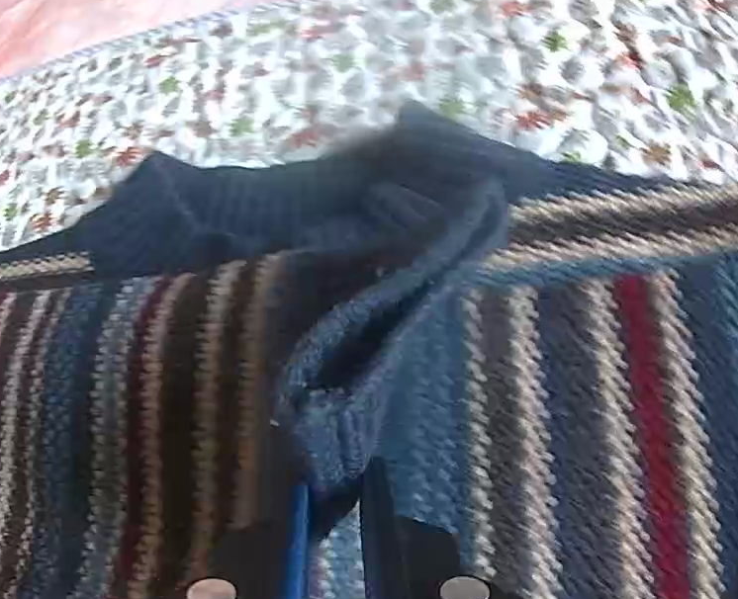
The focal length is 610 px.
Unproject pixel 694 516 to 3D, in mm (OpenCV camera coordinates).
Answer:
(95, 61, 150)

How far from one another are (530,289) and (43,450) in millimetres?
196

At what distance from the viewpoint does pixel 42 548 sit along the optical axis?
0.201m

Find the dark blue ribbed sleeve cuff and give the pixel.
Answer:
(335, 441)

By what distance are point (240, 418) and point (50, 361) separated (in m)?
0.097

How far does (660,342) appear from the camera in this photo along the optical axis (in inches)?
6.70

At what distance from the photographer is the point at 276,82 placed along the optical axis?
28.2cm

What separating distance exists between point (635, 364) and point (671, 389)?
0.045ft

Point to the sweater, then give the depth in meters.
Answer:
[678, 395], 0.163 meters

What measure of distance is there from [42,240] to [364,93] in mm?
173

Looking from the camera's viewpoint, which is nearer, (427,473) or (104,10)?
(427,473)

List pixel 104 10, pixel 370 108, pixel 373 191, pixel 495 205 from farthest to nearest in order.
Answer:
pixel 104 10 → pixel 370 108 → pixel 373 191 → pixel 495 205

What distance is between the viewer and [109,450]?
20.8 cm

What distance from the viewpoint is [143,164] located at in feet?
0.870

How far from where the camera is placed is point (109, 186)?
0.285 m

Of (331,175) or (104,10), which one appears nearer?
(331,175)

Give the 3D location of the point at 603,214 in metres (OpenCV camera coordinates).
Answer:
(0.081, -0.029, 0.197)

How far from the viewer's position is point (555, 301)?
18.6 cm

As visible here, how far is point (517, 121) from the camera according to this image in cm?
23.8
